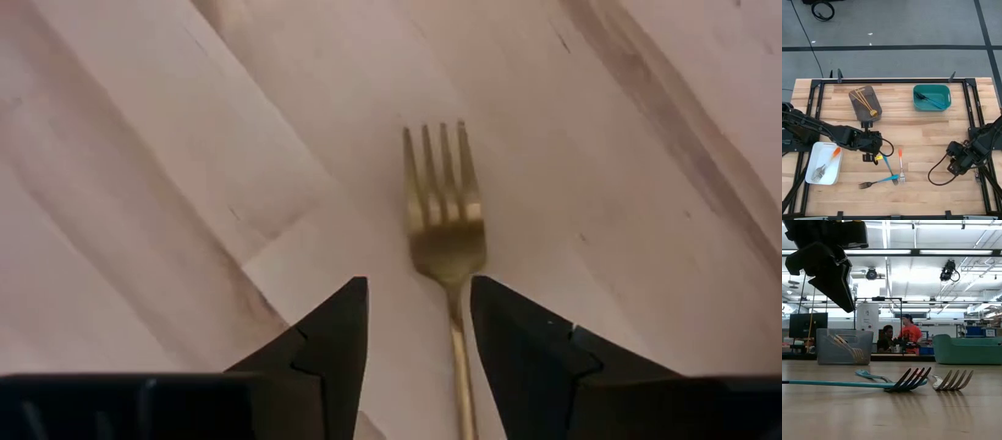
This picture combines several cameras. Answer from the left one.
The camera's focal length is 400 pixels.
How far must I translate sideways so my jaws align with the gold fork at (442, 246)? right by 0.7 cm
how far ahead of the gripper tips is the gold fork at (442, 246) along its axis 1.9 cm
In the wrist camera's image, what's the vertical gap between the gold fork at (442, 246) and the gripper's pointing direction? up by 0.4 cm
